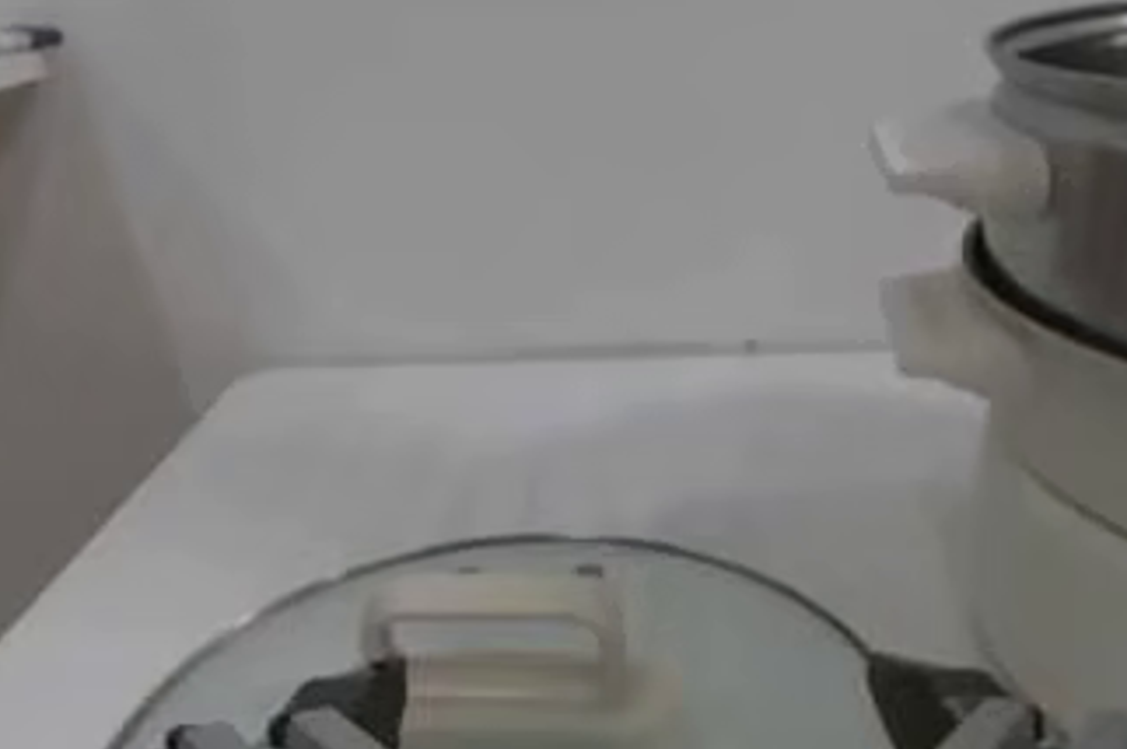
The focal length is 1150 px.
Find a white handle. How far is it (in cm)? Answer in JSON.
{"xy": [957, 155], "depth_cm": 34.4}
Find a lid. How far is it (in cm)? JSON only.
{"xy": [621, 663], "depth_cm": 37.3}
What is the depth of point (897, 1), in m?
0.64
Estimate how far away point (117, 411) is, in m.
0.78
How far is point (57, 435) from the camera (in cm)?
78.6
